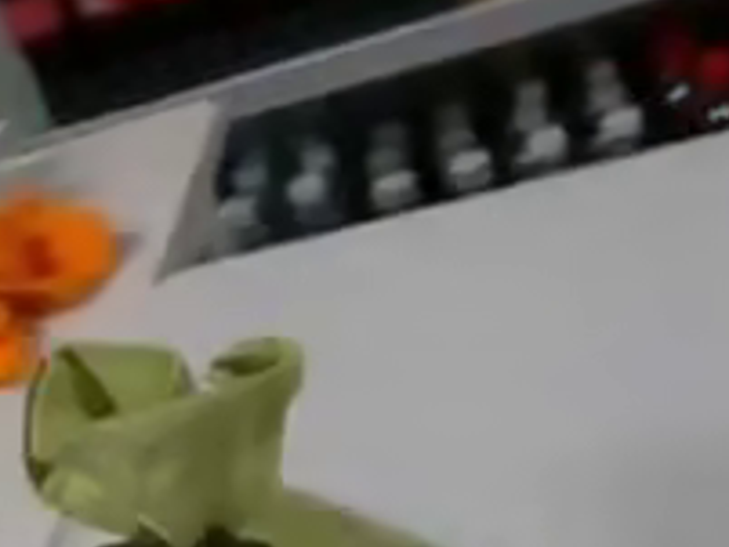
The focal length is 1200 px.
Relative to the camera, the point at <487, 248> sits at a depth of 590 mm.
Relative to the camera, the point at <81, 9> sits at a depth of 1113 mm.
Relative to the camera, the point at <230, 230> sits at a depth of 1214 mm.
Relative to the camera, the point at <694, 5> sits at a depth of 1222 mm.
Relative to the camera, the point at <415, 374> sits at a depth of 519 mm.
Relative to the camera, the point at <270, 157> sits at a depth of 1303 mm.
